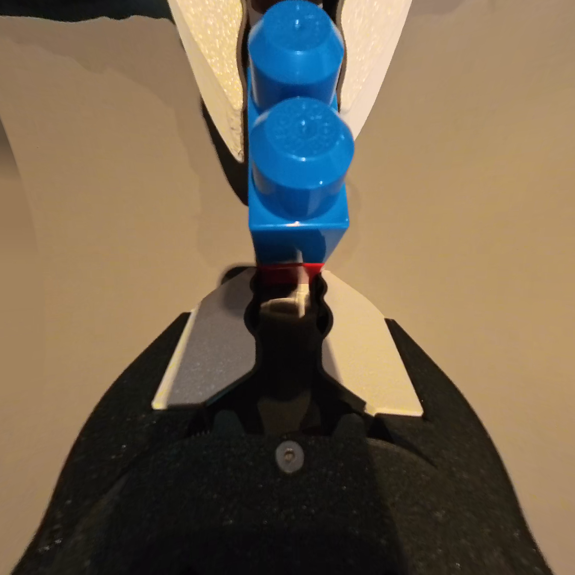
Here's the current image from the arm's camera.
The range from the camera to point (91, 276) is one hundred forty-seven millimetres.
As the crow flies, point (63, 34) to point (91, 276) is one hundred ninety-seven millimetres.
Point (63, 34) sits one hundred eighty-four millimetres from the camera.
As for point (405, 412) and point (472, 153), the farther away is point (472, 153).
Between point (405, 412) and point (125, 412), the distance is seventy millimetres.
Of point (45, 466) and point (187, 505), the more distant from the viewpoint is point (45, 466).
